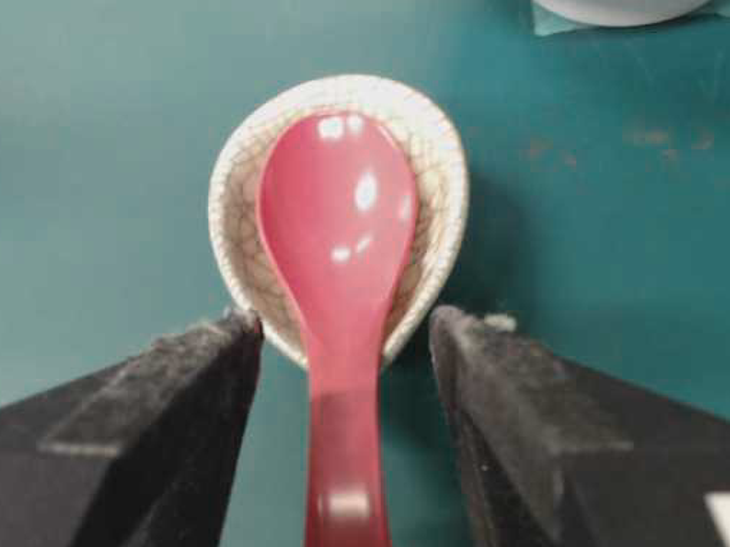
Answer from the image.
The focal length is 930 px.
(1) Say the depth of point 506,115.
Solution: 26.8 cm
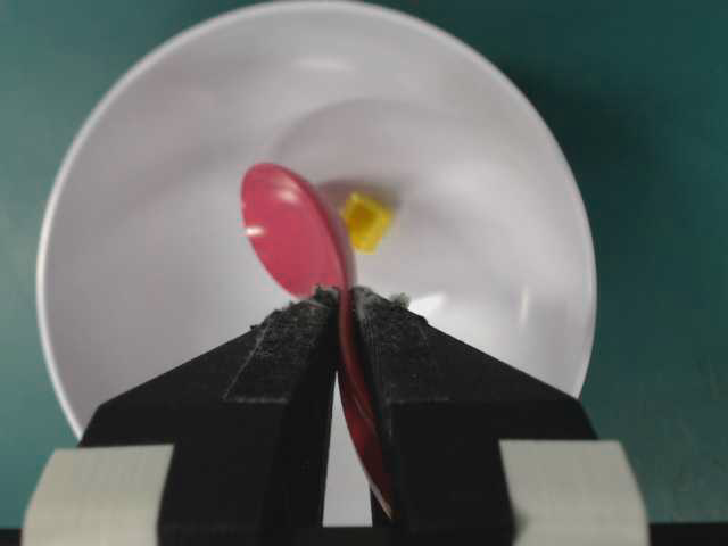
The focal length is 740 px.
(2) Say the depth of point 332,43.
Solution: 21.0 cm
